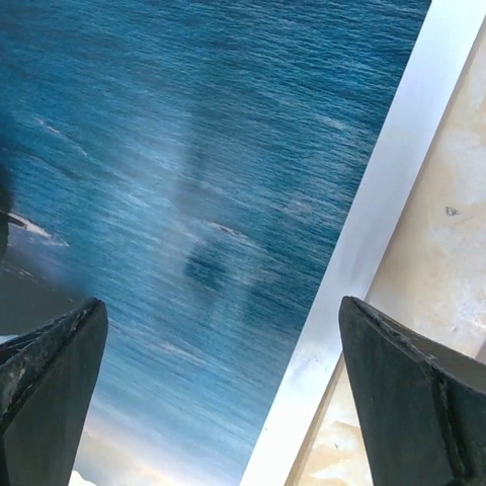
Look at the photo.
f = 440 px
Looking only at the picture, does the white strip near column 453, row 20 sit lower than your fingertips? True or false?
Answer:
False.
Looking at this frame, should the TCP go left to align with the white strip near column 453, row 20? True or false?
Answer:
False.
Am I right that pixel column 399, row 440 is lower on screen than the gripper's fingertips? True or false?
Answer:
True.
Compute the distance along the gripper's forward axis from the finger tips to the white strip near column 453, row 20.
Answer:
6.0cm forward.
